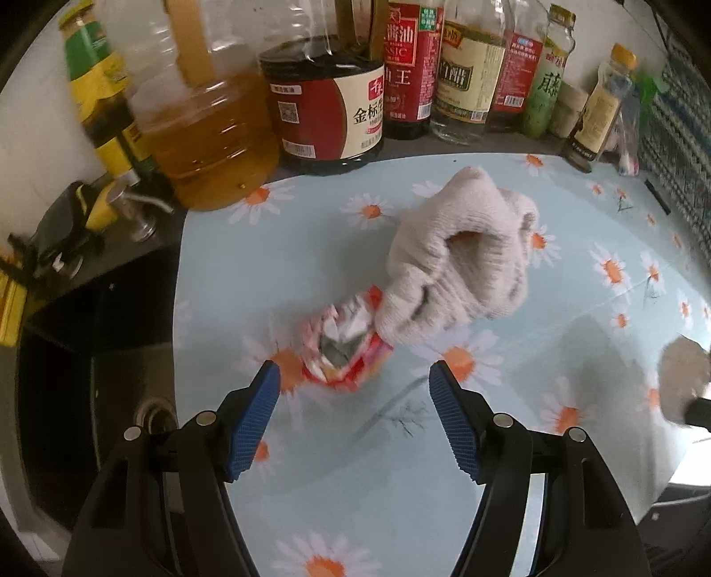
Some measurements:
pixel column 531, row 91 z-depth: 21.1 centimeters
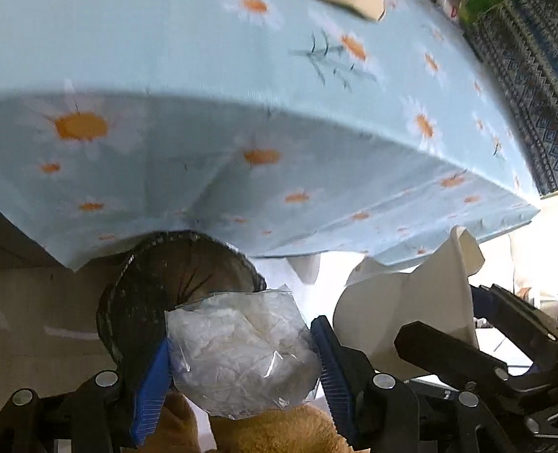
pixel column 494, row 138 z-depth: 32.6 centimeters
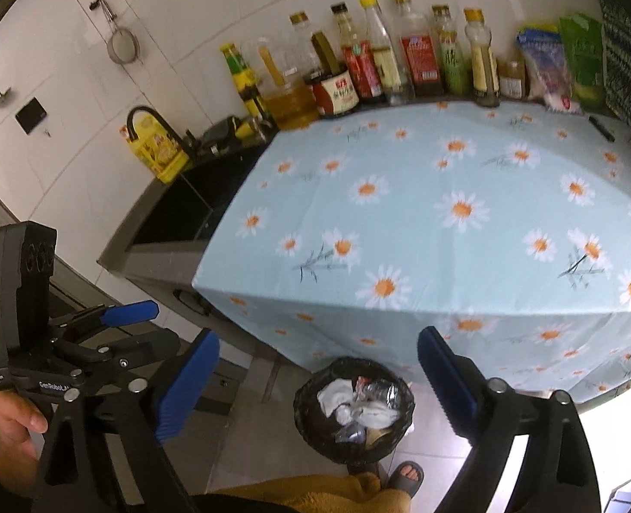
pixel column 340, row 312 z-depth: 28.5 centimeters
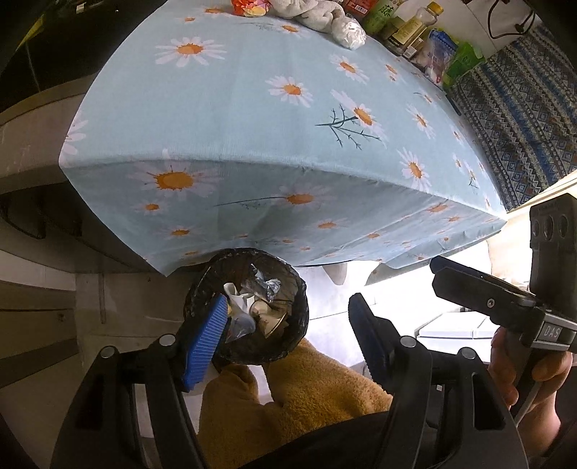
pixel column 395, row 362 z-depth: 6.8 centimeters
